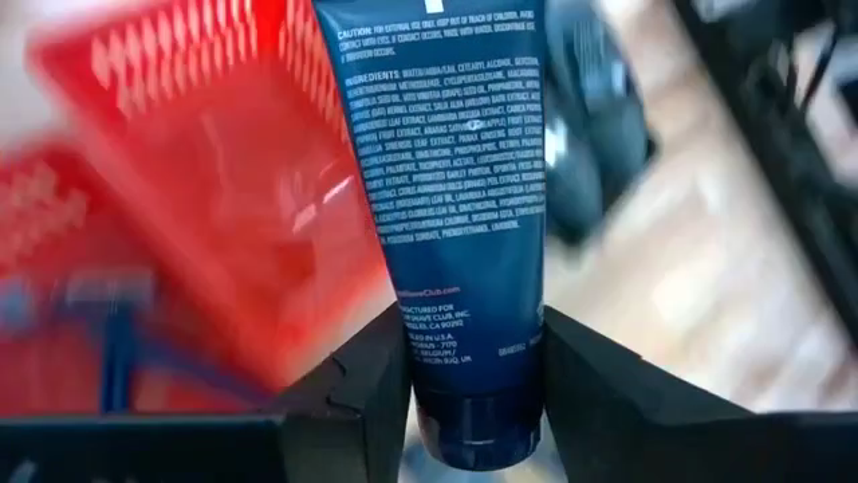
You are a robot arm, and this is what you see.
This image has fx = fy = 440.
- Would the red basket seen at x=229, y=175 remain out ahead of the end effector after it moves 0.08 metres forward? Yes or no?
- yes
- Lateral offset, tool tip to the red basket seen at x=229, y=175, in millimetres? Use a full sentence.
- Lining my fingers up with the red basket seen at x=229, y=175 takes a sideways move of 117 millimetres to the left.
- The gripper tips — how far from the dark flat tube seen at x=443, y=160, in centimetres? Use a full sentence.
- Right now, the dark flat tube seen at x=443, y=160 is 4.9 centimetres from the gripper tips.
